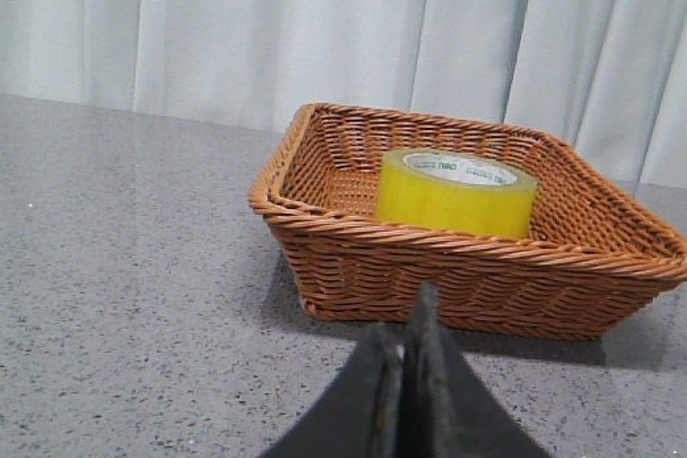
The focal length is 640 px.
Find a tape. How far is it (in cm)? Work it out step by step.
Pixel: (429, 188)
Opposite edges: (379, 182), (532, 201)
Size in the image = sqrt((532 - 379)^2 + (201 - 182)^2) = 154 px
Actual size ≈ 10.4 cm
Distance from the camera = focal length * actual size / size in the image = 640 * 10.4 / 154 = 43.2 cm
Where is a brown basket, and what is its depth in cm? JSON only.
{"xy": [596, 257], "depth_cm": 31.3}
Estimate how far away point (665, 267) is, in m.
0.319
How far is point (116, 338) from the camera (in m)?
0.301
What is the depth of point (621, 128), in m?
0.804
